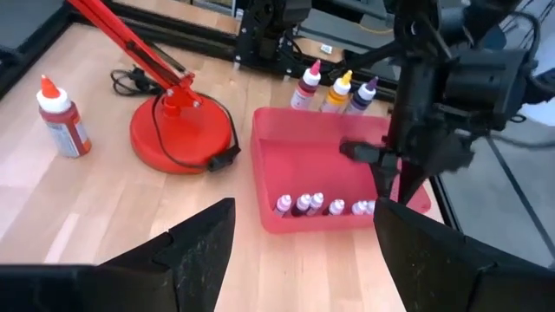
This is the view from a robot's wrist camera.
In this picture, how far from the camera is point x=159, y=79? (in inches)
15 in.
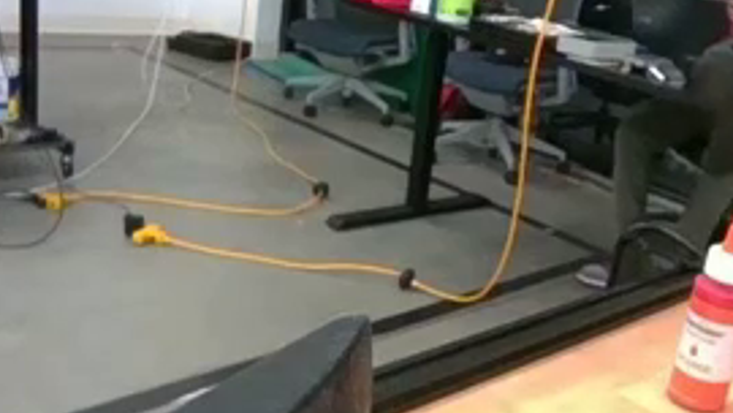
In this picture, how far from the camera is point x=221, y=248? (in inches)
104 in.
